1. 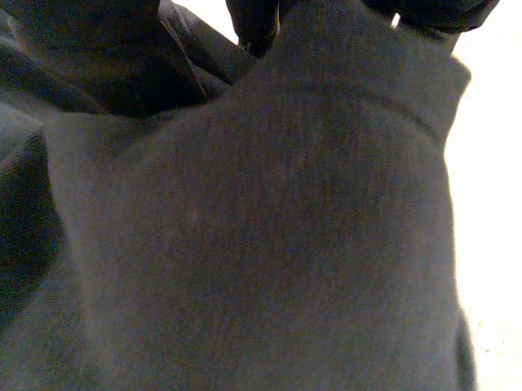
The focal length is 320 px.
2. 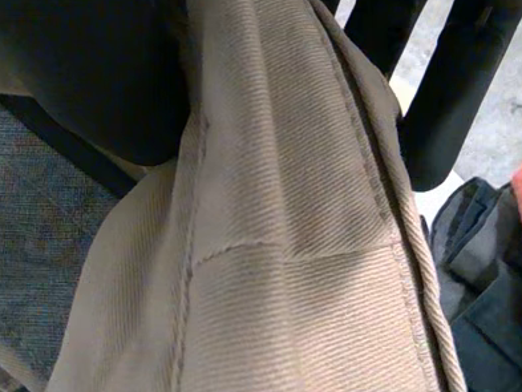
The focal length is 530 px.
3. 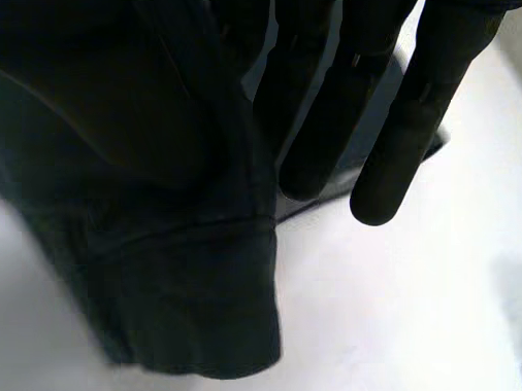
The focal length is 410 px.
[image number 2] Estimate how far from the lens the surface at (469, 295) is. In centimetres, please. I'd estimate 30.4cm.
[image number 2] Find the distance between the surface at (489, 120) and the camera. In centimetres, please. The camera is 62.3cm from the surface at (489, 120).
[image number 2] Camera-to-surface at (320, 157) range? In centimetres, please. Its depth is about 7.6cm.
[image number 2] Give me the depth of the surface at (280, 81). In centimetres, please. About 8.0cm.
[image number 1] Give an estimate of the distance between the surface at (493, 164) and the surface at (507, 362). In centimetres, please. The distance is about 29.5cm.
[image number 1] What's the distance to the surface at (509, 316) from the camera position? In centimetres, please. It's 47.4cm away.
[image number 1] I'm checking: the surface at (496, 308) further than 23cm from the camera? yep
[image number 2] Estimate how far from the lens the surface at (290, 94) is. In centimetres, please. Looks like 7.9cm.
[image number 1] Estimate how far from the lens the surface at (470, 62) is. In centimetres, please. 49.1cm.
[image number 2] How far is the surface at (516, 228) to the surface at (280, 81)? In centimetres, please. Looks like 27.7cm.
